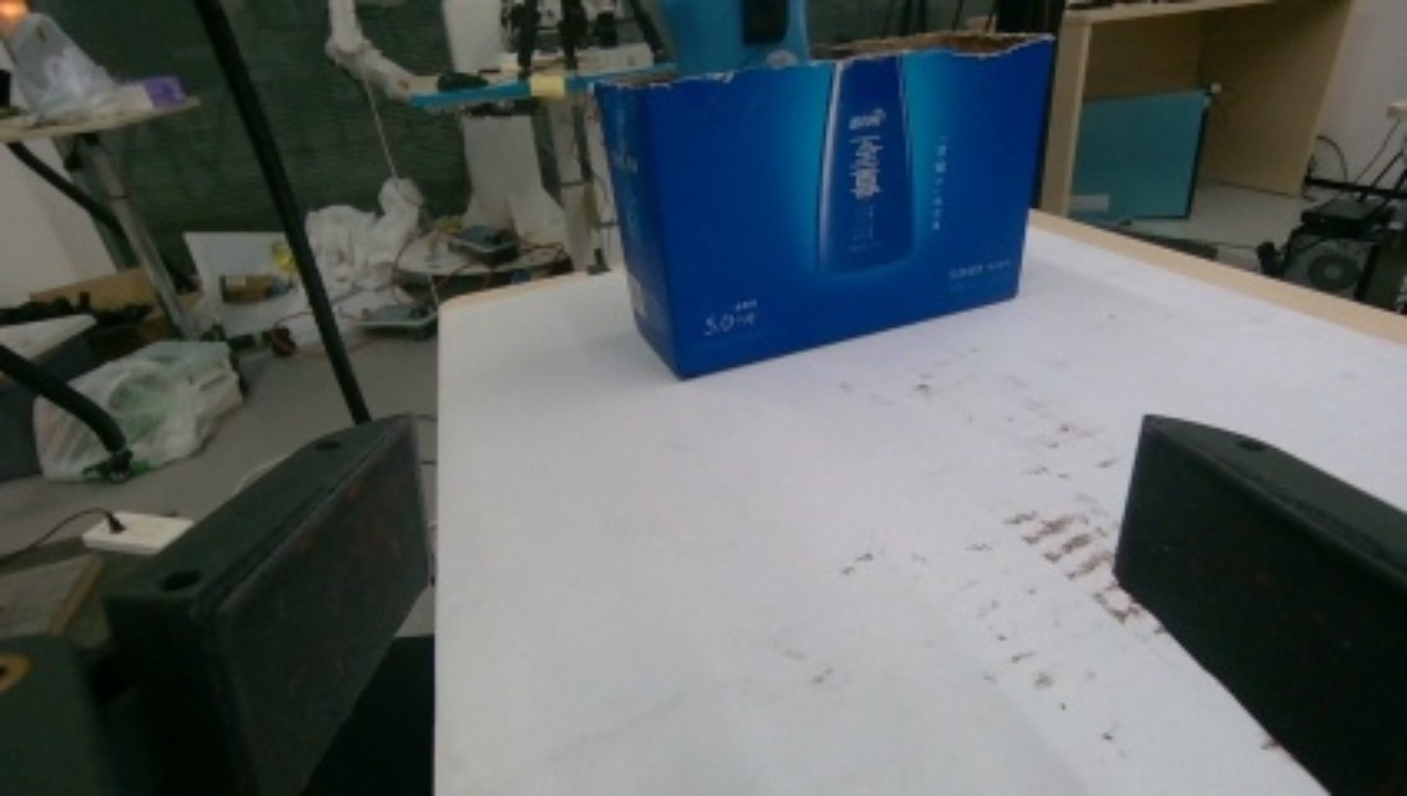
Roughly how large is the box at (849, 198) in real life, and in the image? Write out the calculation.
Real span ≈ 25.7 cm
Edge pixels: (623, 234), (1033, 169)
Apparent span = √((1033 − 623)² + (234 − 169)²) = 415 px
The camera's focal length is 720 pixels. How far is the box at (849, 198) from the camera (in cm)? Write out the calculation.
Depth = focal length × real span ÷ apparent span = 720 × 25.7 ÷ 415 = 44.6 cm
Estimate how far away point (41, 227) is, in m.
2.710
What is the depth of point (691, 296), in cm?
40.9
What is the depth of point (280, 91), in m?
2.903
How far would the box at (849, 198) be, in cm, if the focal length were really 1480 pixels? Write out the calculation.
Depth = focal length × real span ÷ apparent span = 1480 × 25.7 ÷ 415 = 91.7 cm
